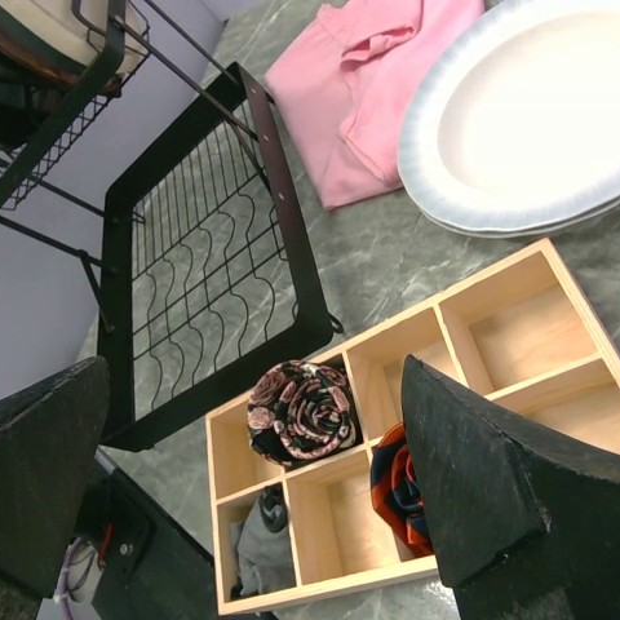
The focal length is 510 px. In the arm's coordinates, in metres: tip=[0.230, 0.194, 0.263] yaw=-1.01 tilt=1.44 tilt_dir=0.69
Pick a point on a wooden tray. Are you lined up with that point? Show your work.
Wooden tray: pixel (516, 332)
Spot straight below the gripper: (507, 473)
Error right in the picture ~ 0.010 m
Error up in the picture ~ 0.100 m
Picture right, in the arm's axes = (cos(yaw), sin(yaw)) = (cos(-1.01), sin(-1.01)) = (0.532, -0.847)
Picture up, in the arm's axes = (-sin(yaw), cos(yaw)) = (0.847, 0.532)
Move = error right * picture right + error up * picture up = 0.010 * (0.532, -0.847) + 0.100 * (0.847, 0.532) = (0.090, 0.045) m
Target = tip + move = (0.230, 0.194) + (0.090, 0.045) = (0.320, 0.239) m
Length of the move = sqrt(0.090**2 + 0.045**2) = 0.101 m
Lined up (within 0.02 m)? 0.101 >= 0.02, so no
